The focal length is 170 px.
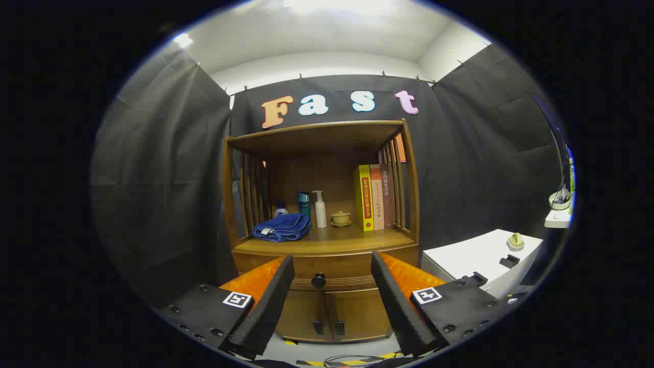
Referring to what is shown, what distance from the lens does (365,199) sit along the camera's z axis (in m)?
0.633

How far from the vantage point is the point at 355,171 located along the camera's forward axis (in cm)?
70.2

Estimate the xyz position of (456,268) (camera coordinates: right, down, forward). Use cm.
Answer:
(42.6, 30.4, 38.6)

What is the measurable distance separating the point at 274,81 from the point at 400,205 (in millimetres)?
1681

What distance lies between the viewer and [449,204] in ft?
3.562

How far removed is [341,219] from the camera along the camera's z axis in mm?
723

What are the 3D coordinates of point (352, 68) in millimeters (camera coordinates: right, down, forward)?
(214, -1391, 1223)

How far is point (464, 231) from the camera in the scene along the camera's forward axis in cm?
105.9

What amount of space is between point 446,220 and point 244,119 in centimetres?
196.3

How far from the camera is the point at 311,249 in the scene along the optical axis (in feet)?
1.509

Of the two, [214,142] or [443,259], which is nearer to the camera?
[443,259]

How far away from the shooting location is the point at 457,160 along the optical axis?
3.611 feet

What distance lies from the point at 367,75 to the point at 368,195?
1422 millimetres

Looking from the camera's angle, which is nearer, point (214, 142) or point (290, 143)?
point (290, 143)

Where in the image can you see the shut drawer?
(327, 265)

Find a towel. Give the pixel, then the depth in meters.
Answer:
(282, 227), 0.561 meters

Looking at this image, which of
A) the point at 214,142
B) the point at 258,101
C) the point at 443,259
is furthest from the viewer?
the point at 258,101

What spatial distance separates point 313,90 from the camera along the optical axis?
121.7 cm

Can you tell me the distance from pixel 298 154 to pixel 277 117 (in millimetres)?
746
